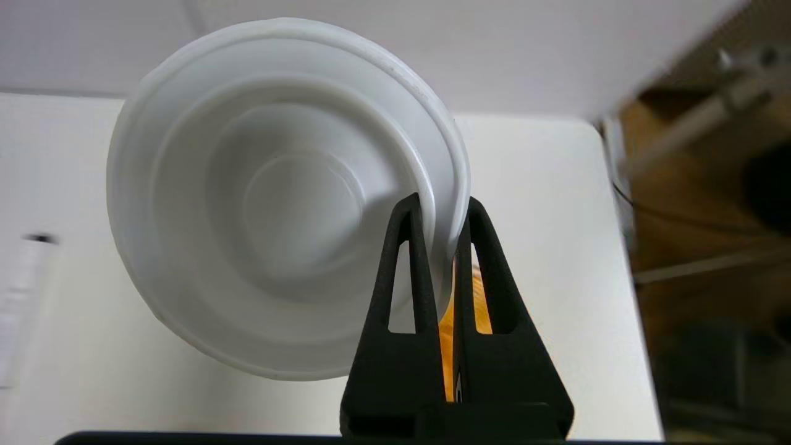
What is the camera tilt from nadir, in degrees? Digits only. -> 19
